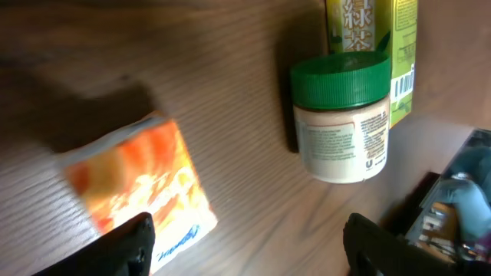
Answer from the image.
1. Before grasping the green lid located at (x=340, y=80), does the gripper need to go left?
no
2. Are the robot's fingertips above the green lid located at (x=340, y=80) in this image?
no
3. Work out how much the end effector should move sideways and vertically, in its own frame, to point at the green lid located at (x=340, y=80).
right by 56 millimeters; up by 37 millimeters
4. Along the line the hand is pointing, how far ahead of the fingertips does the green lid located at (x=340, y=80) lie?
79 millimeters
